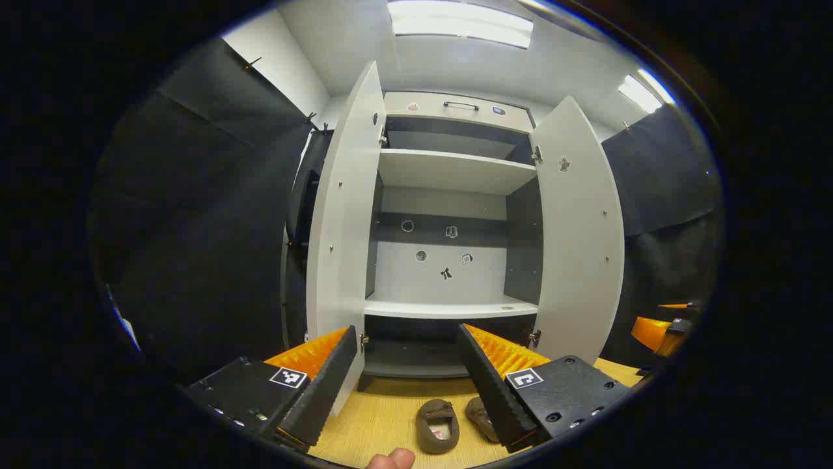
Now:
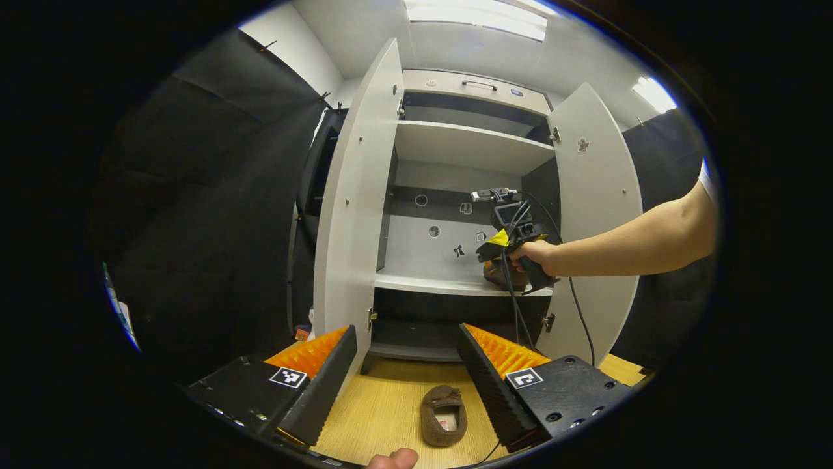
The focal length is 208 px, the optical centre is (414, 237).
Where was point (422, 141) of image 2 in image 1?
[405, 167]
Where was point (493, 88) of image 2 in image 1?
[475, 108]
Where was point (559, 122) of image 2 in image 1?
[541, 141]
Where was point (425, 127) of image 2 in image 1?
[407, 155]
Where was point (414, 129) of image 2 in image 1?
[397, 157]
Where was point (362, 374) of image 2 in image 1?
[359, 391]
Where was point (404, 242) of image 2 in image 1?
[392, 268]
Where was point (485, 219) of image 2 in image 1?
[470, 241]
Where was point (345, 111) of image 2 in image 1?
[330, 132]
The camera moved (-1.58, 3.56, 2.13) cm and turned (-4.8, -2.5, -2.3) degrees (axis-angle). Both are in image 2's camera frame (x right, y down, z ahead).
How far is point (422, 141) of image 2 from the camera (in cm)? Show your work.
Match in image 1: (405, 167)
Lens distortion: too large to triangulate
Depth ≈ 56.3 cm
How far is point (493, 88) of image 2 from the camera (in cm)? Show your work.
Match in image 1: (475, 108)
Lens distortion: too large to triangulate
Depth ≈ 47.7 cm
